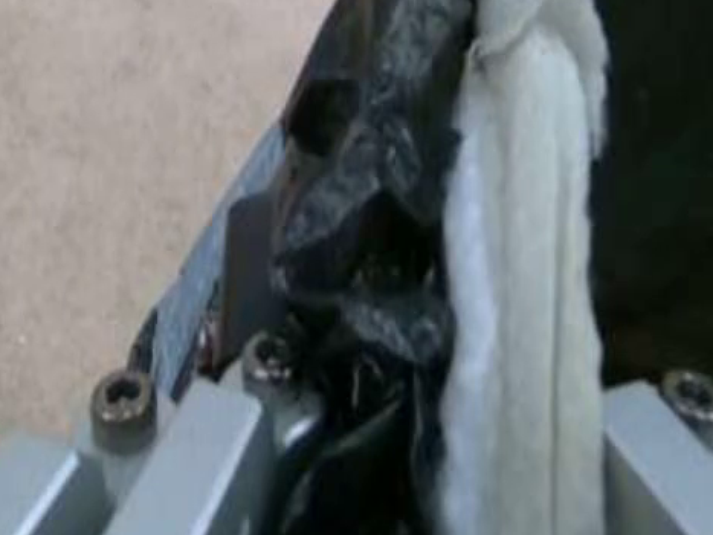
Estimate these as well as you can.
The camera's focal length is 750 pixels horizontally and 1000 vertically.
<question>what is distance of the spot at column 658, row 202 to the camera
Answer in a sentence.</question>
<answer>The range from the camera to the spot at column 658, row 202 is 8.3 inches.</answer>
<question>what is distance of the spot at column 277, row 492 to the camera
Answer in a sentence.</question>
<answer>The range from the camera to the spot at column 277, row 492 is 3.7 inches.</answer>
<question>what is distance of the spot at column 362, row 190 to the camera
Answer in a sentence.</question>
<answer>The range from the camera to the spot at column 362, row 190 is 3.6 inches.</answer>
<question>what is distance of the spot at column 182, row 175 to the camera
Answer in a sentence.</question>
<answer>The range from the camera to the spot at column 182, row 175 is 22.6 inches.</answer>
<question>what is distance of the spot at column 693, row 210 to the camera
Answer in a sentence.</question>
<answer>The range from the camera to the spot at column 693, row 210 is 8.3 inches.</answer>
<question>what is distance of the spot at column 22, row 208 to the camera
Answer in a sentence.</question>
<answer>The range from the camera to the spot at column 22, row 208 is 20.1 inches.</answer>
